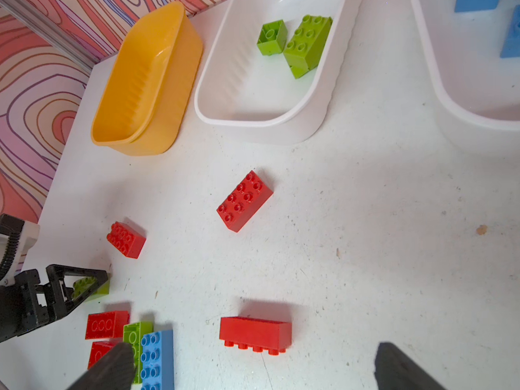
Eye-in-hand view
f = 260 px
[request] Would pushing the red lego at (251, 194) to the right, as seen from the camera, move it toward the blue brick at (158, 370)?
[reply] No.
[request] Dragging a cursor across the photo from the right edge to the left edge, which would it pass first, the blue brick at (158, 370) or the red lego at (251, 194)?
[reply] The red lego.
